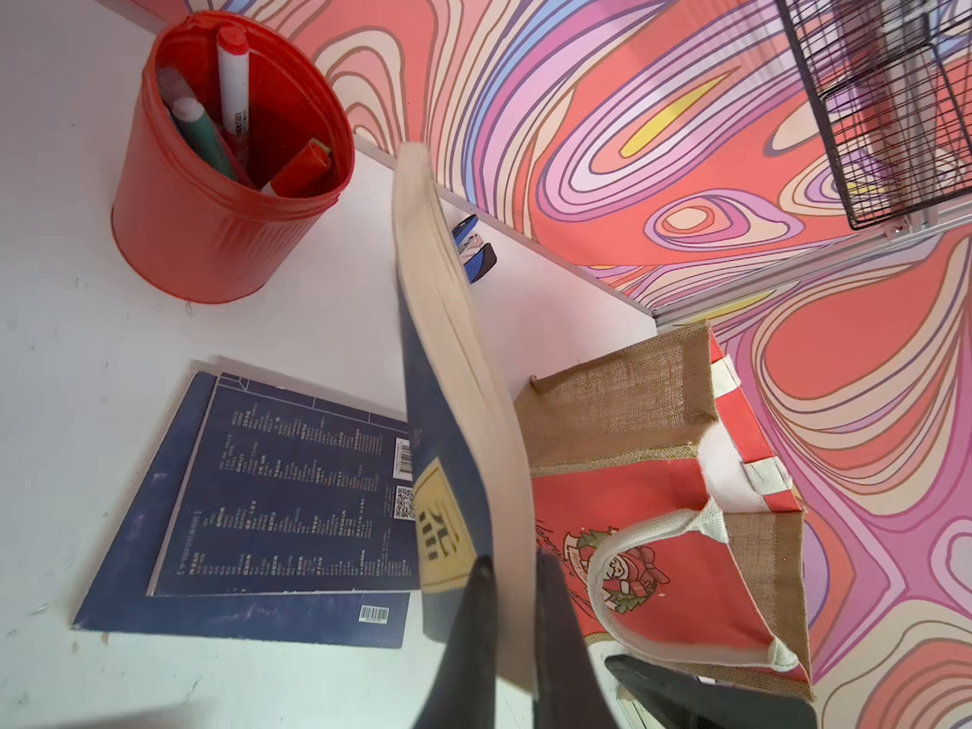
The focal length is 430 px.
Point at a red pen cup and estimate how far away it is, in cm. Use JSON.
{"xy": [205, 236], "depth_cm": 24.5}
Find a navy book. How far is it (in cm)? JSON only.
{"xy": [295, 519], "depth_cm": 31.4}
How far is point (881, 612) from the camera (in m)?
0.625
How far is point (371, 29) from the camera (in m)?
0.397
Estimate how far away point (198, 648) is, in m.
0.268
